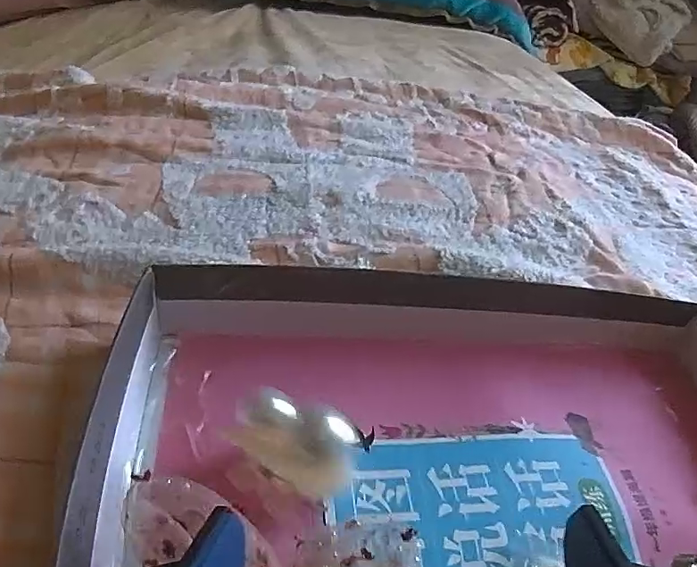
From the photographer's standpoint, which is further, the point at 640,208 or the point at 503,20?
the point at 503,20

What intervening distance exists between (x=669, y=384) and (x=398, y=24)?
0.88 meters

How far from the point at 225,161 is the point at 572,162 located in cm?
34.6

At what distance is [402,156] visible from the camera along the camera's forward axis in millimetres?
450

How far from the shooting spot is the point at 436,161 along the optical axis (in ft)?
1.49

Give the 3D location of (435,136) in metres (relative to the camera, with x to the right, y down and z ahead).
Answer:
(0.078, -0.139, 0.498)

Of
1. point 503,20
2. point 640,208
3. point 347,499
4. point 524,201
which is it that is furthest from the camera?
point 503,20

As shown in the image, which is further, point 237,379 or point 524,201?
point 524,201

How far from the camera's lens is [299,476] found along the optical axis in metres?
0.18

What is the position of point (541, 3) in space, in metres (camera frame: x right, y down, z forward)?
(0.507, -0.810, 1.337)

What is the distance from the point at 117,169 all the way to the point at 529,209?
0.30m

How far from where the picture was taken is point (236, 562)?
0.10 m

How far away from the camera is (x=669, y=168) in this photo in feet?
1.90

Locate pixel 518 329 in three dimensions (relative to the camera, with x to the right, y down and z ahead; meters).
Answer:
(0.086, 0.022, 0.268)

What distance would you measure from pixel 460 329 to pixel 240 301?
106 millimetres

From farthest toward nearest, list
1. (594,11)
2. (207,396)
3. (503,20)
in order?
(594,11), (503,20), (207,396)

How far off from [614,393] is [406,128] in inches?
13.10

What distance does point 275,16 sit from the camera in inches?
34.09

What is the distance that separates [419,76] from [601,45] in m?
1.08

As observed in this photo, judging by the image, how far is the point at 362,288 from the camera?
253 millimetres

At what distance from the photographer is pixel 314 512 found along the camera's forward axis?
18.5 cm

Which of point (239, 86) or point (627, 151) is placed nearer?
point (239, 86)

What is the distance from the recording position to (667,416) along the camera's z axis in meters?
0.24
